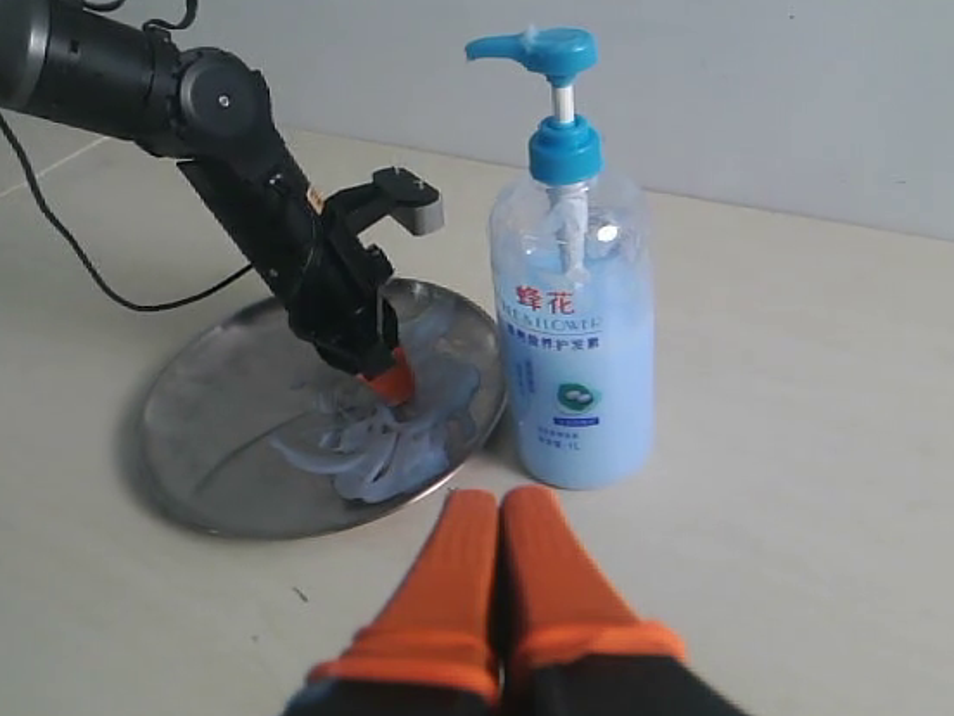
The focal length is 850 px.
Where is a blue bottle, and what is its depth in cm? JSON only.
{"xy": [569, 225], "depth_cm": 41.7}
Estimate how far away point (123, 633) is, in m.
0.47
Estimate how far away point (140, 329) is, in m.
0.69
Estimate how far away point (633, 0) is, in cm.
68.1
